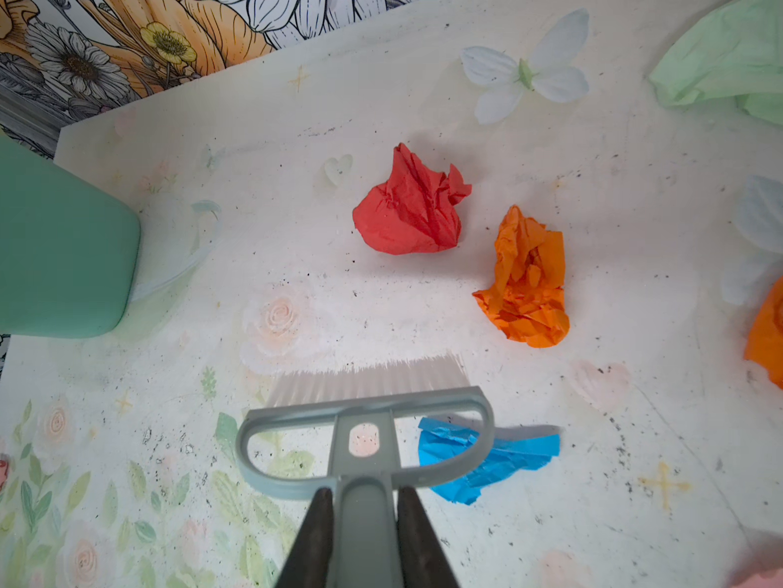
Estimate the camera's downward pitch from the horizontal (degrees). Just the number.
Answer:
67
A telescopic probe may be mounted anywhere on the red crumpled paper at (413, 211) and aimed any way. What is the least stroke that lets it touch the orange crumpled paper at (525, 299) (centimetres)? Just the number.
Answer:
3
